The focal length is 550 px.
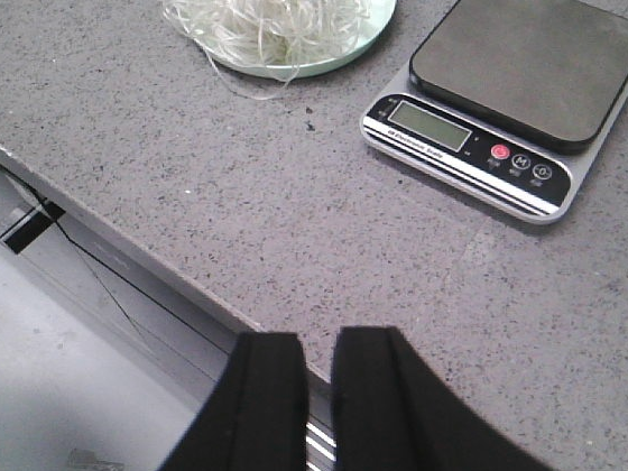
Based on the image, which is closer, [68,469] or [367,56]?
[367,56]

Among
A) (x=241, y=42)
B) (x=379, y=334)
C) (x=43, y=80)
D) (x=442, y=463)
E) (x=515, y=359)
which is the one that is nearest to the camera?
(x=442, y=463)

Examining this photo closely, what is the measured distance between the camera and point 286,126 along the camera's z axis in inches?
16.18

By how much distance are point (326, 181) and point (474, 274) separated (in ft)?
0.381

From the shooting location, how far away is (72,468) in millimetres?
1099

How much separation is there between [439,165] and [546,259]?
0.089 meters

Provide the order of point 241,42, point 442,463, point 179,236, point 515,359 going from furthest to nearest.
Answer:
point 241,42
point 179,236
point 515,359
point 442,463

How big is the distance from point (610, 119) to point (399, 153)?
0.479 feet

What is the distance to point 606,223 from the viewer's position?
364 mm

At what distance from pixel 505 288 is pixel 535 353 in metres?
0.042

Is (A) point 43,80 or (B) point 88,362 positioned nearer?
(A) point 43,80

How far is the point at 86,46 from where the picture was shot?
0.458m

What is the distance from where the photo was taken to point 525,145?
37.0 cm

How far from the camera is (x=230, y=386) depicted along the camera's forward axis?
91 millimetres

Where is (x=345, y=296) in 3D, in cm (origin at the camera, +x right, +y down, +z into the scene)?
(1.9, 3.7, 33.8)

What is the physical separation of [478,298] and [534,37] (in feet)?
0.672

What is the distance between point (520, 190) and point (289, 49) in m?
0.192

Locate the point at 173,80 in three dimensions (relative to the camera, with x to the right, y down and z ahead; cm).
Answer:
(-11.2, -12.4, 43.7)

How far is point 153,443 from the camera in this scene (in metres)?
1.120

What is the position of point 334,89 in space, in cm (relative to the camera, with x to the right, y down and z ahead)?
(1.6, -11.5, 43.1)

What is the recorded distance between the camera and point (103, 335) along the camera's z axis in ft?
4.062

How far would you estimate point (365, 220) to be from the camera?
366mm

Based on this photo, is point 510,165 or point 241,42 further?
point 241,42
